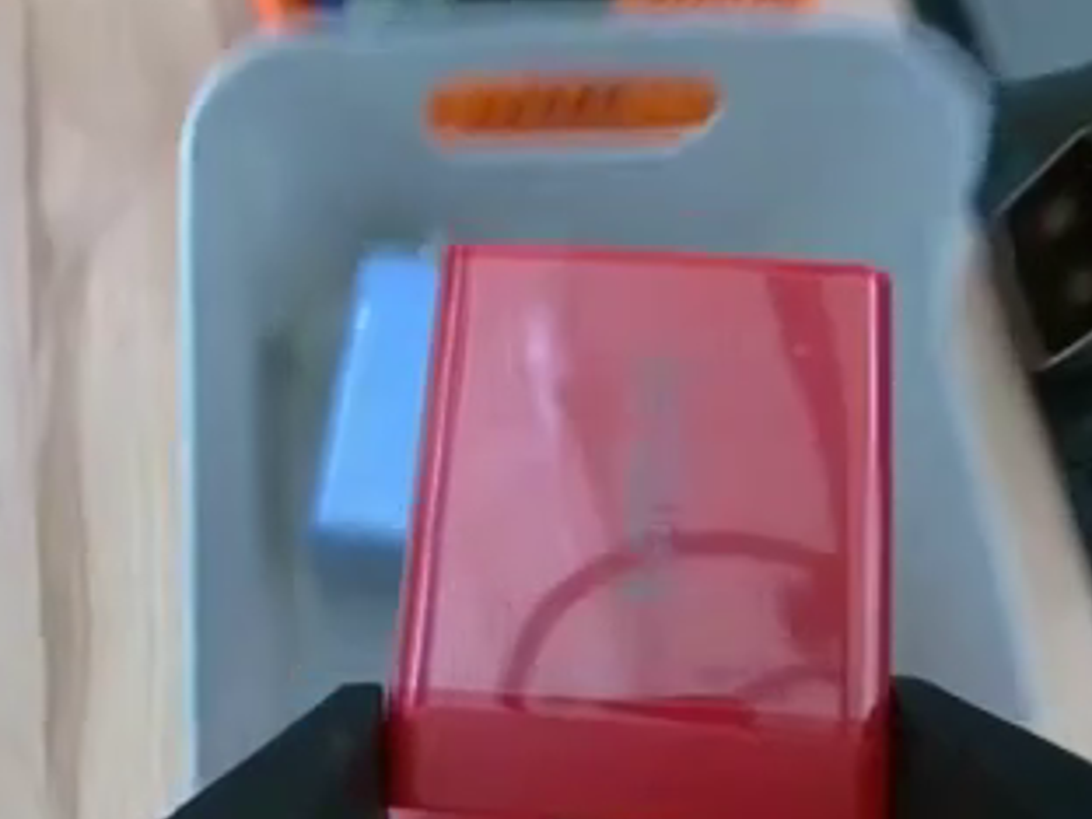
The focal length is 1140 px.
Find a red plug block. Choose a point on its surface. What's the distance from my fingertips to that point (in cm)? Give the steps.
Where the fingertips would meet: pixel (625, 722), depth ≈ 11.0 cm
Red plug block: pixel (645, 586), depth ≈ 9.6 cm
Ahead = object depth - fingertip depth = 9.6 - 11.0 = -1.4 cm
Right of the fingertips ≈ 0.1 cm
Down from the fingertips ≈ -1.4 cm
Total distance = sqrt(ahead^2 + right^2 + down^2) = sqrt((-1.4)^2 + 0.1^2 + (-1.4)^2) = 2.0 cm
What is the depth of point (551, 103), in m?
0.22
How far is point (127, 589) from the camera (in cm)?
24.2
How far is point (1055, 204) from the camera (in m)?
0.25
